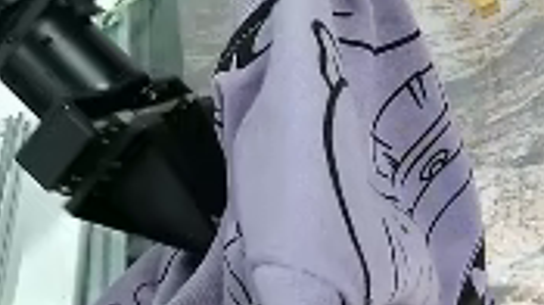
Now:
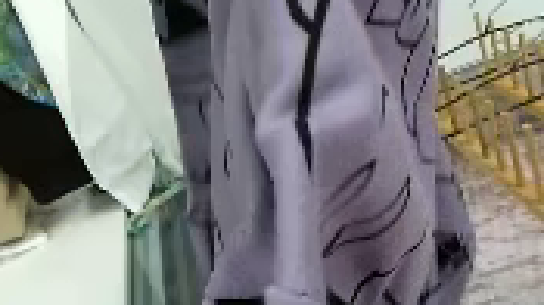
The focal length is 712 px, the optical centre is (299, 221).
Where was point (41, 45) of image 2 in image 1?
out of view
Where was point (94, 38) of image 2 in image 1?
out of view
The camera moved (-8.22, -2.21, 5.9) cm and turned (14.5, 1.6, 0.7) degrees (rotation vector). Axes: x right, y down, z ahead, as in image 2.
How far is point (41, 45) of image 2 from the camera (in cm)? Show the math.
Match in image 1: out of view, so can't triangulate
Estimated depth ≈ 106.4 cm
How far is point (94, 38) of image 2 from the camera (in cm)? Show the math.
Match in image 1: out of view, so can't triangulate
Estimated depth ≈ 108.8 cm
